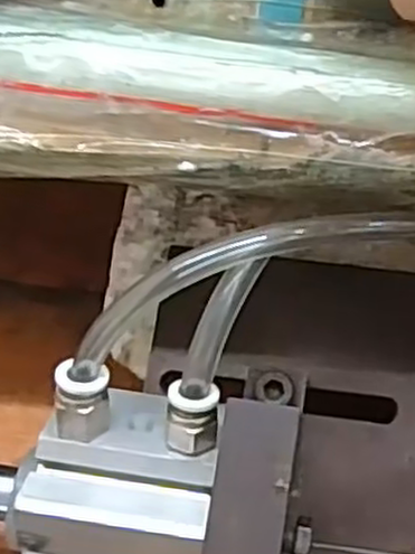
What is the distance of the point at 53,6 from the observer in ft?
0.83

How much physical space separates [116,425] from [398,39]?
14.2 cm

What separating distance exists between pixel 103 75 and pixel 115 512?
0.383 ft

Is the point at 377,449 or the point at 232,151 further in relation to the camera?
the point at 377,449

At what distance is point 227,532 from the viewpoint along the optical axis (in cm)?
20.9

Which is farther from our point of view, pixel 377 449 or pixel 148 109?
pixel 377 449

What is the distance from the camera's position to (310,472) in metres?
0.28

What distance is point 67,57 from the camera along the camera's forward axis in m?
0.23

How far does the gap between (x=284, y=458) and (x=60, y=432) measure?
6.4 cm

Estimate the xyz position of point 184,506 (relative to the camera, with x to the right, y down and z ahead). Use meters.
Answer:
(-0.006, 0.061, 0.223)

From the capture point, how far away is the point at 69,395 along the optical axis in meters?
0.23

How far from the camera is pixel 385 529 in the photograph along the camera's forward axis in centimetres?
27.1

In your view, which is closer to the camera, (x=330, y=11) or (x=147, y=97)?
(x=147, y=97)

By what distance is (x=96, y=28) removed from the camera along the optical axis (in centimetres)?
23.2

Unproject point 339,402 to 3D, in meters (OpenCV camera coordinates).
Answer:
(0.046, 0.043, 0.283)

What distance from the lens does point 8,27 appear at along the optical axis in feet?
0.76

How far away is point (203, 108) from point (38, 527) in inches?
4.74

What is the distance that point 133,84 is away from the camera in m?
0.23

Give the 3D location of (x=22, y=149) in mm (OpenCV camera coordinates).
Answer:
(-51, -36, 232)

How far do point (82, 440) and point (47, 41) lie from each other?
111mm

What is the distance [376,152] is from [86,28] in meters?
0.09
